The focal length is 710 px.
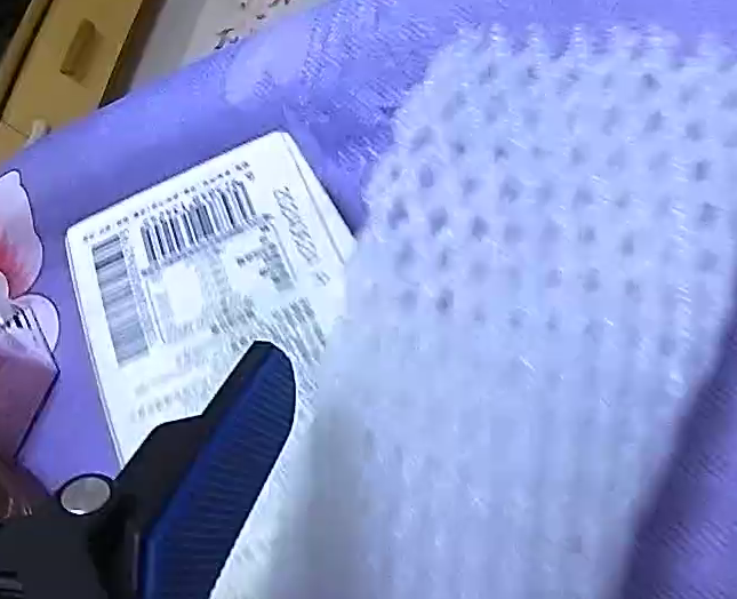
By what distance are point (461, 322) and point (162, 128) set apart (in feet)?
0.498

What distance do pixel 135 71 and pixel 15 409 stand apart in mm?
1603

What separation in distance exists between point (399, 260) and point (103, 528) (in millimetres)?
88

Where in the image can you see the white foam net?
[546, 335]

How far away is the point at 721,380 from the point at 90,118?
243 mm

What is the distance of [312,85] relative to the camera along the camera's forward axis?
0.207 metres

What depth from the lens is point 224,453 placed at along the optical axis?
3.88 inches

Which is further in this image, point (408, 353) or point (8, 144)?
point (8, 144)

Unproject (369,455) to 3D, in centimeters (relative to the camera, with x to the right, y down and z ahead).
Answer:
(-0.1, 3.2, 14.3)

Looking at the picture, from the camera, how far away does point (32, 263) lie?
0.966 ft

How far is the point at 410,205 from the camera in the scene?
149mm

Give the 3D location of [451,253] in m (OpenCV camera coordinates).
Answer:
(0.017, -0.010, 0.145)

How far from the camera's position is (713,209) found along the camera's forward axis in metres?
0.130

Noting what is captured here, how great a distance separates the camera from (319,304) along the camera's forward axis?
0.162 m

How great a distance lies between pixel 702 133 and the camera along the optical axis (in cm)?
13.3

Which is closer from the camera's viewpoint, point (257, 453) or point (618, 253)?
point (257, 453)

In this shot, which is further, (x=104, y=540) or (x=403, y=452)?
(x=403, y=452)

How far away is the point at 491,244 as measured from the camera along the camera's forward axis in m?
0.142
